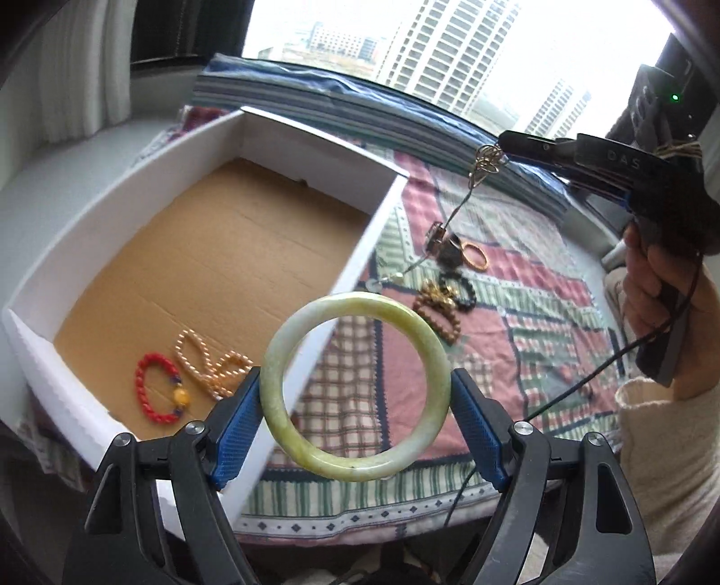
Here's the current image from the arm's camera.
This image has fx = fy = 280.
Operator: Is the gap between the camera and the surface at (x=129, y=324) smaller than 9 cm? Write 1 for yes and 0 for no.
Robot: 0
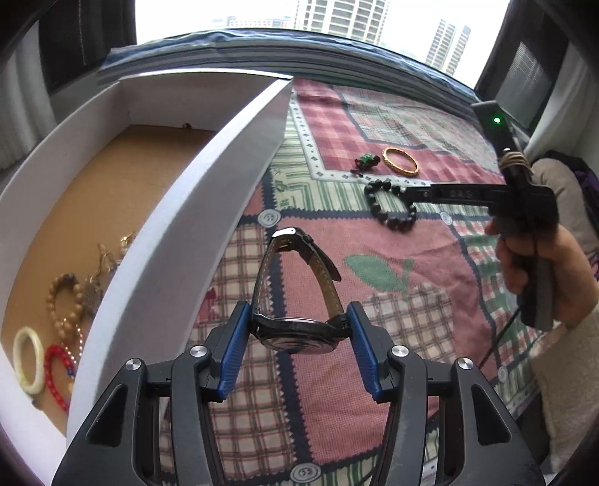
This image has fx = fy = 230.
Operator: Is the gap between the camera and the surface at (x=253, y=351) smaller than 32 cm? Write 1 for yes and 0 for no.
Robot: 1
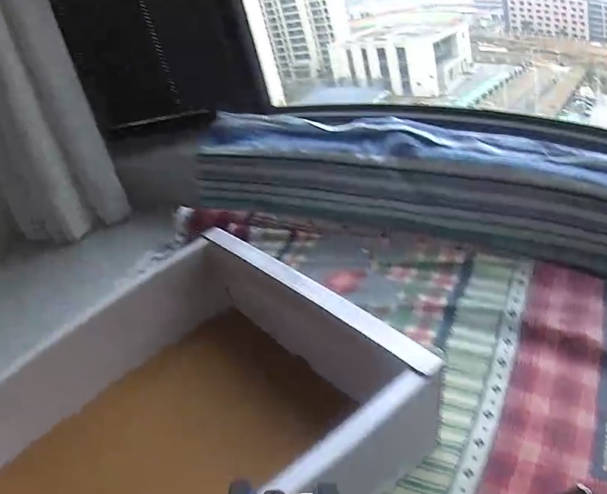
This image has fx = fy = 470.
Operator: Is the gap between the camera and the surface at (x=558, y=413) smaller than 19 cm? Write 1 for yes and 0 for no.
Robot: 0
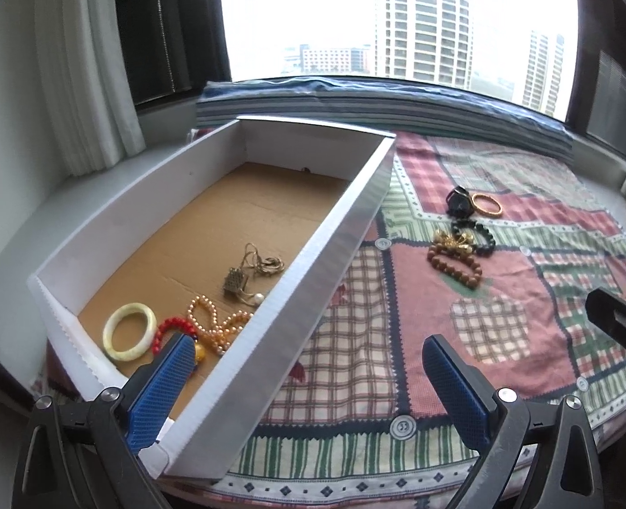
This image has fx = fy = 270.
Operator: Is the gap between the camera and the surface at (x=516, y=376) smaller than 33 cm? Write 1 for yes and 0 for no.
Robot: 1
